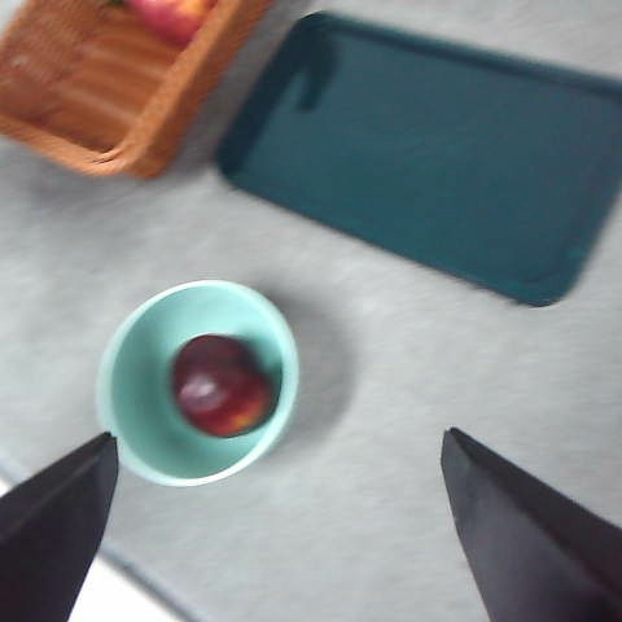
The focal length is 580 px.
Suppose the arm on whichever side of the frame is closer handles the teal bowl seen at <161, 447>. Is that the right-side arm?
(A) yes
(B) no
Answer: B
If you were moving the teal bowl seen at <161, 447> instead, would you move it left or right, as the camera sees it, to put it dead centre?
(A) right
(B) left
Answer: A
